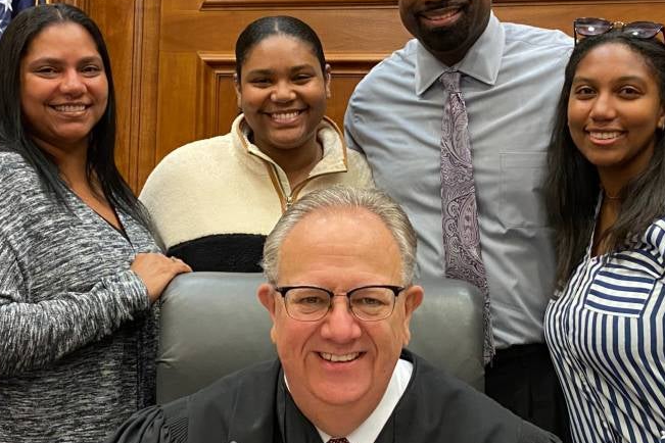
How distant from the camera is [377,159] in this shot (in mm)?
2441

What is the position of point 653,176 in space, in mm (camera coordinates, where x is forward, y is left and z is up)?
(1952, -621, 88)

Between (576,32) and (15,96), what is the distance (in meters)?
1.18

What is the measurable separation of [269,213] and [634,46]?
0.85m

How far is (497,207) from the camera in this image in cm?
230

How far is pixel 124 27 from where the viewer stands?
11.3 ft

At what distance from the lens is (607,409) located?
195cm

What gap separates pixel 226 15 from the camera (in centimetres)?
336

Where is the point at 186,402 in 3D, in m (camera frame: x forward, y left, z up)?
(1.61, 0.23, -0.28)

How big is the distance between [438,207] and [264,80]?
0.49 meters

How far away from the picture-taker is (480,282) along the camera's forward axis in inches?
89.6

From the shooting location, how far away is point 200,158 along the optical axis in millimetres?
2360

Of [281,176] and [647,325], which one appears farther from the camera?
[281,176]

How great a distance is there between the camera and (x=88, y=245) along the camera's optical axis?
207cm

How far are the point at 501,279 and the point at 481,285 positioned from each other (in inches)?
1.9

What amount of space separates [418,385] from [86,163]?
103 centimetres

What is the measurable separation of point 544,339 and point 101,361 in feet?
3.08

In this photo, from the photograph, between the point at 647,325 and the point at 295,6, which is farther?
the point at 295,6

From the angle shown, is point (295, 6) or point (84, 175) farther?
point (295, 6)

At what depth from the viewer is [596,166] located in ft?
7.00

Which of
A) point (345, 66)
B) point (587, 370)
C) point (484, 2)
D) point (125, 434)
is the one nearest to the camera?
point (125, 434)

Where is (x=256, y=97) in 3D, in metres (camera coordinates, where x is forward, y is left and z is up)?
(2.26, 0.17, 0.27)

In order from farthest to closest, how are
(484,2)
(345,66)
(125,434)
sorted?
(345,66)
(484,2)
(125,434)
